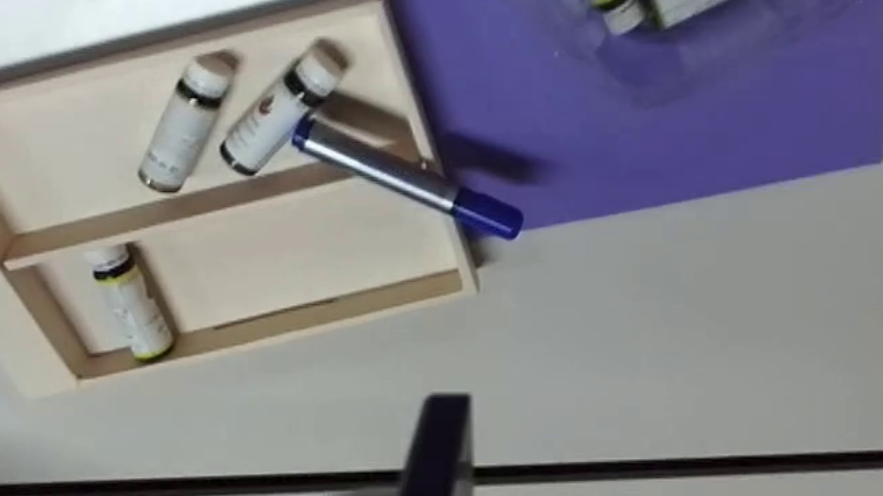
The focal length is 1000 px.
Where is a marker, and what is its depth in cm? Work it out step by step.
Pixel: (326, 143)
Edge pixels: (295, 128), (519, 230)
Apparent span = sqrt((519 - 295)^2 + (230 - 128)^2) = 246 px
Physical span ≈ 12.9 cm
Depth = focal length * physical span / apparent span = 1000 * 12.9 / 246 = 52.4 cm
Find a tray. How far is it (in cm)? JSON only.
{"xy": [284, 255], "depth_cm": 59.4}
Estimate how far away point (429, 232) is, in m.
0.593
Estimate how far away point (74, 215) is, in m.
0.566
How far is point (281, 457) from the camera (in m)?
0.688
